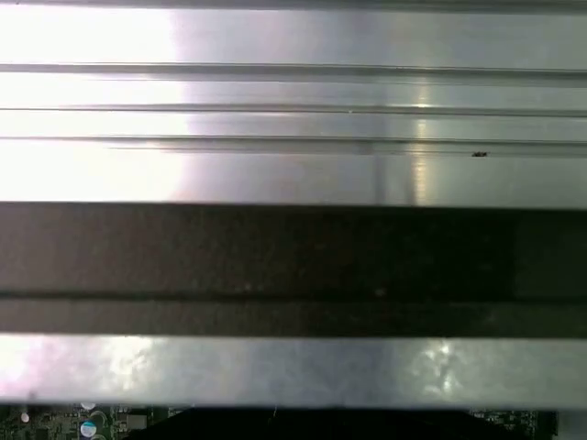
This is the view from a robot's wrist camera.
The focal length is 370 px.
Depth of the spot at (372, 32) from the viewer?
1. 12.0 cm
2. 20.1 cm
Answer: 2
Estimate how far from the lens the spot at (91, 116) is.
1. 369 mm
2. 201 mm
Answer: 2
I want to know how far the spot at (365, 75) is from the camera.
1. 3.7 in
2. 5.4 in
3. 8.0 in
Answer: 3
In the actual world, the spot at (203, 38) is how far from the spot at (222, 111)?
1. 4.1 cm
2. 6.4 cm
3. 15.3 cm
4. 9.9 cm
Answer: 1
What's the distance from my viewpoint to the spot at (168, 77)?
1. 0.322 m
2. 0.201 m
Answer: 2
